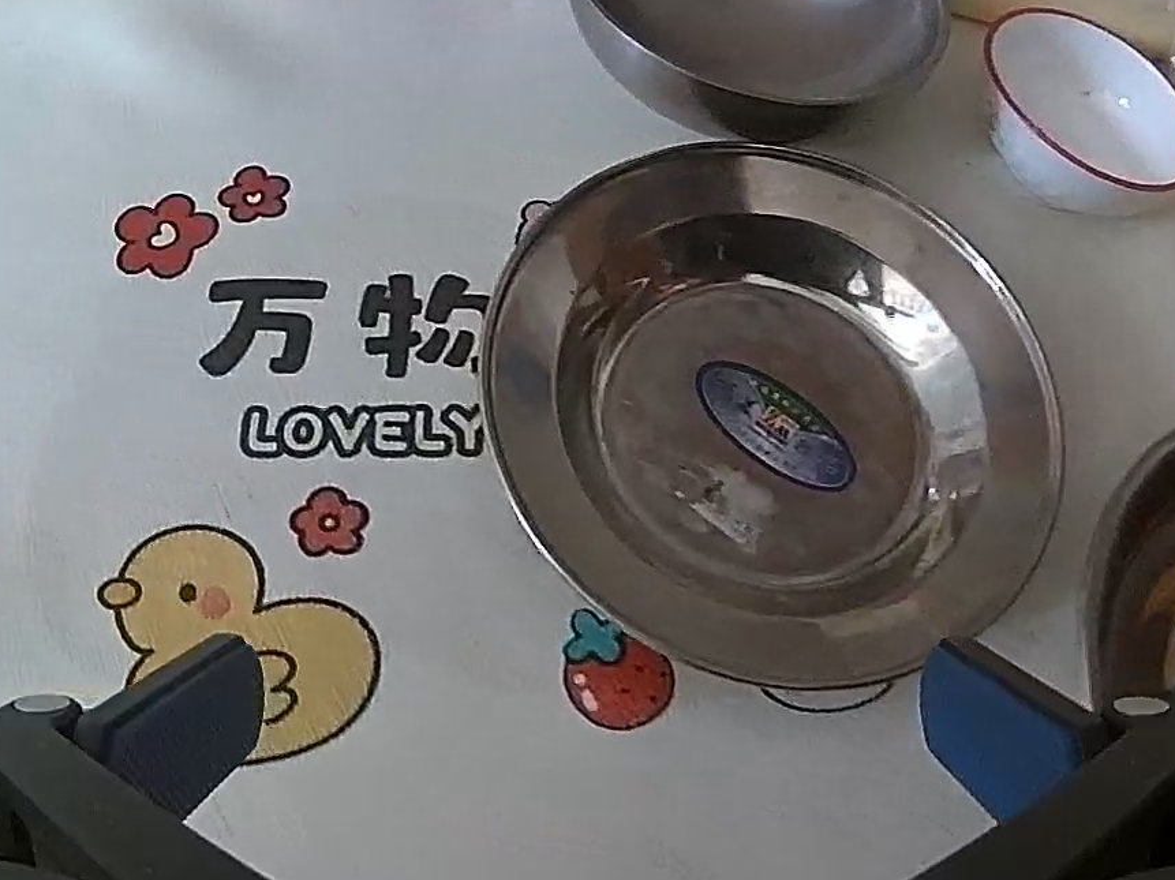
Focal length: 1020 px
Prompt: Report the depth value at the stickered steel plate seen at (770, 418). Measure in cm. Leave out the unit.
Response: 28.3

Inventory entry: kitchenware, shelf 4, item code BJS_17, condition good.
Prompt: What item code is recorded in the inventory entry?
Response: The recorded item code is BJS_17.

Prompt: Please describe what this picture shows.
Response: A shiny metal plate rests on a white surface decorated with cartoon prints, with bowls nearby and two gripper fingers at the lower edge.

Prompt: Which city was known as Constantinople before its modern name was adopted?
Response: The city formerly known as Constantinople is Istanbul.

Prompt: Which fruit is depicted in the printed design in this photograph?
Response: A strawberry

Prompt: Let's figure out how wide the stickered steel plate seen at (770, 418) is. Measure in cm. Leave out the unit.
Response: 15.9

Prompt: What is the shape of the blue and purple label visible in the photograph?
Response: Oval

